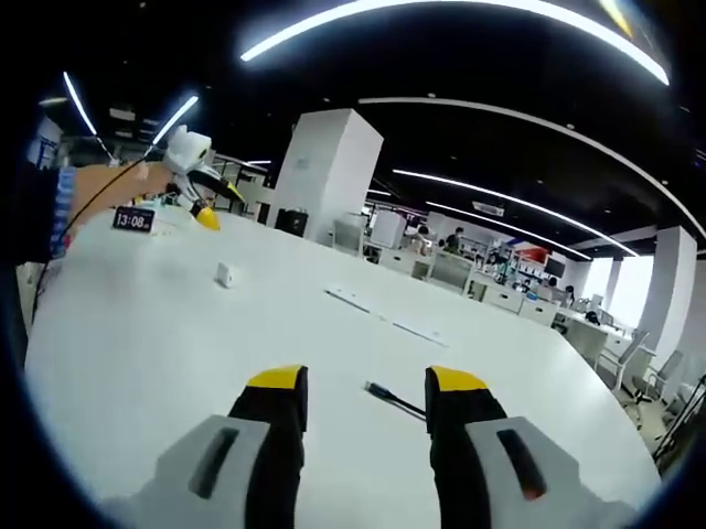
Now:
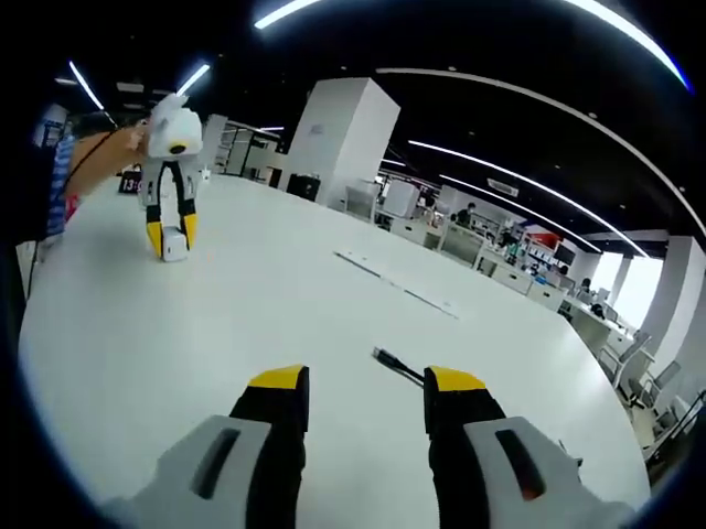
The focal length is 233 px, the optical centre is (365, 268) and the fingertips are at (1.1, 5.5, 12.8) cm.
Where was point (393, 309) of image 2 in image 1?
[383, 343]
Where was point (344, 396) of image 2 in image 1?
[340, 427]
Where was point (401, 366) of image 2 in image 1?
[393, 397]
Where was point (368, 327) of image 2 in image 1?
[360, 362]
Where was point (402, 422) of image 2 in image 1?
[396, 451]
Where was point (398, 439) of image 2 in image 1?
[394, 467]
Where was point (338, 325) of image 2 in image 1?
[331, 362]
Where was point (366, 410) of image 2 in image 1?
[362, 439]
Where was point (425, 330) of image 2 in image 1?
[414, 361]
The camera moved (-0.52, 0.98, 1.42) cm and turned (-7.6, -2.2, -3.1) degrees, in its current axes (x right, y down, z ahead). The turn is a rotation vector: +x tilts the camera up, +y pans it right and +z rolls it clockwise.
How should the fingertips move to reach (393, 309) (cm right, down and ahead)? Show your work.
Match in image 1: (383, 343)
Lens distortion: small
Without the rotation = (383, 343) rotated by (7.6, 2.2, 3.1) degrees = (388, 311)
Disparity in x = 388 - 393 = -5 px, too small to triangulate
Depth by eye: about 34.7 cm
Right of the camera = (x - centre x) * depth / focal length = (393 - 365) * 34.7 / 233 = 4.2 cm
Down from the camera = (y - centre y) * depth / focal length = (309 - 268) * 34.7 / 233 = 6.1 cm
From the fingertips = (right, down, depth) - fingertips = (4.2, 6.1, 34.7) - (1.1, 5.5, 12.8) = (3.1, 0.6, 21.9) cm
Would the fingertips close on that exact spot? no
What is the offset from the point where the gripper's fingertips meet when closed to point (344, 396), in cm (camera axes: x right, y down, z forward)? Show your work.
Match in image 1: (340, 427)
Lens distortion: too large to triangulate
Depth by eye: about 16.3 cm
Right of the camera: about -1.7 cm
Down from the camera: about 10.1 cm
From the fingertips = (right, down, depth) - fingertips = (-1.7, 10.1, 16.3) - (1.1, 5.5, 12.8) = (-2.8, 4.6, 3.5) cm
Would the fingertips close on that exact spot? no
